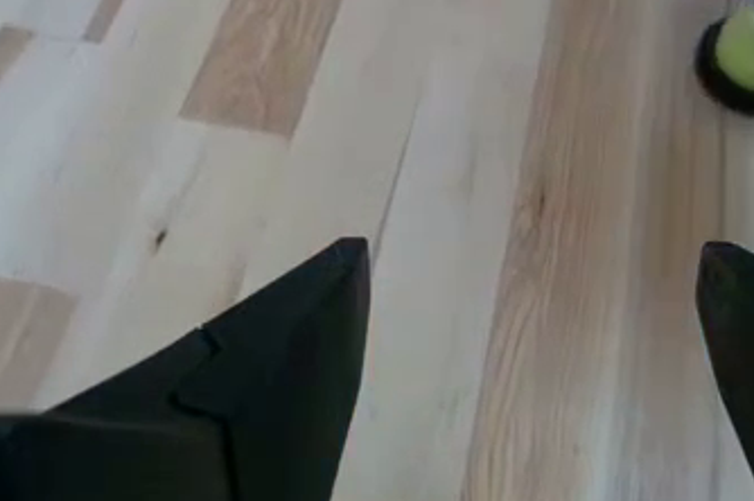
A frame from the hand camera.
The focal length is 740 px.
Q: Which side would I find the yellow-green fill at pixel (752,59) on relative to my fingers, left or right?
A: right
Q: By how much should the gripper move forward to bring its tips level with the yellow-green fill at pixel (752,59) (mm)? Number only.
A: 188
